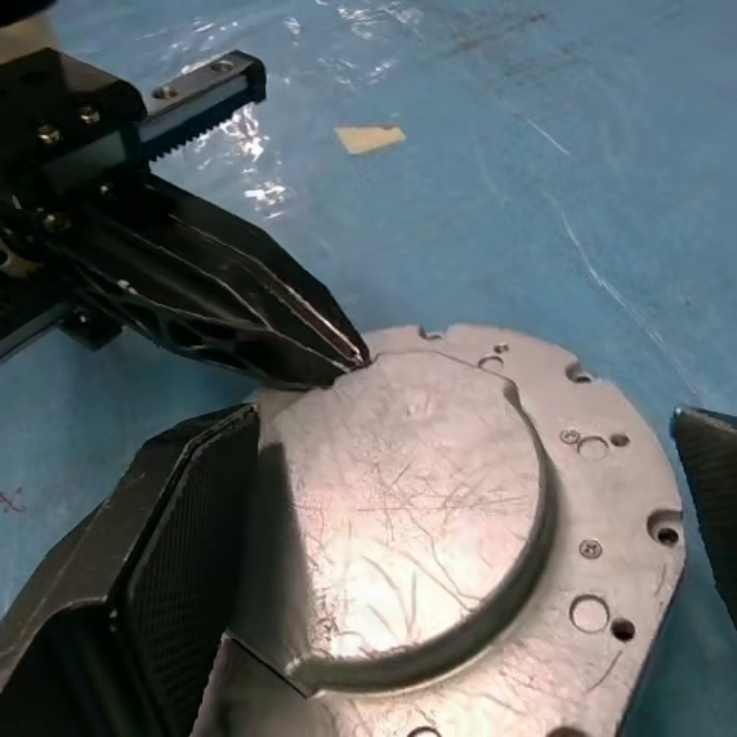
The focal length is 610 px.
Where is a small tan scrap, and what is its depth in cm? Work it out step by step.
Location: (370, 138)
Opposite edges: (340, 140), (404, 138)
Size in the image = √((404 - 340)² + (140 - 138)²) = 64 px
Physical size ≈ 2.9 cm
Depth = focal length · physical size / size in the image = 610 · 2.9 / 64 = 27.6 cm
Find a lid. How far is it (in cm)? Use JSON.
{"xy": [406, 505], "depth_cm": 9.5}
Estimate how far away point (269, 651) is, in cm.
8.3
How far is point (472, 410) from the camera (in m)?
0.103
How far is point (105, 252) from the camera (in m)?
0.124
